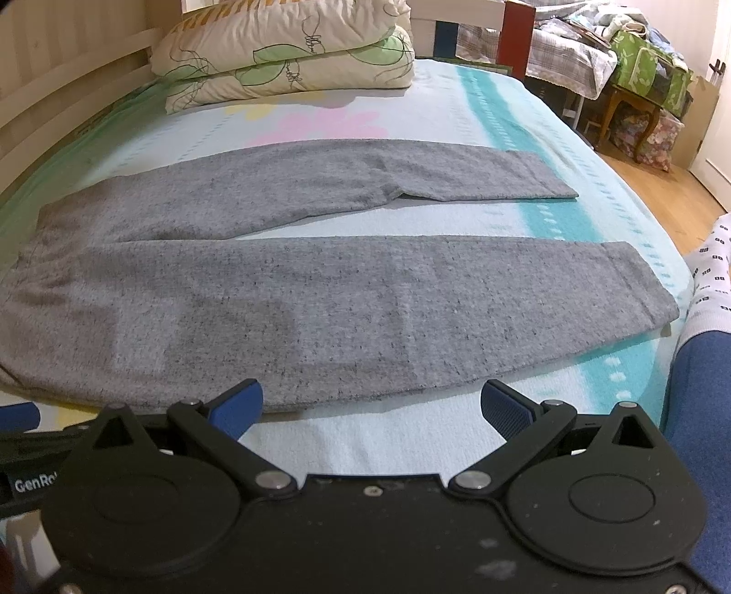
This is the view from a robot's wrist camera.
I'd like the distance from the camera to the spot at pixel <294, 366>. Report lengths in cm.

Around 26.1 cm.

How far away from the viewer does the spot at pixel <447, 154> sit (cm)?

About 47.1 cm from the camera.

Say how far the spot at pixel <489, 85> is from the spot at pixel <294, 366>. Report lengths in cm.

About 95.8 cm apart.

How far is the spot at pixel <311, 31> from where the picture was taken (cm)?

Maybe 54.4 cm.

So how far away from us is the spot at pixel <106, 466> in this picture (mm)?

Its depth is about 48 mm.

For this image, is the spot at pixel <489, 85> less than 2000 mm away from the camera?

Yes

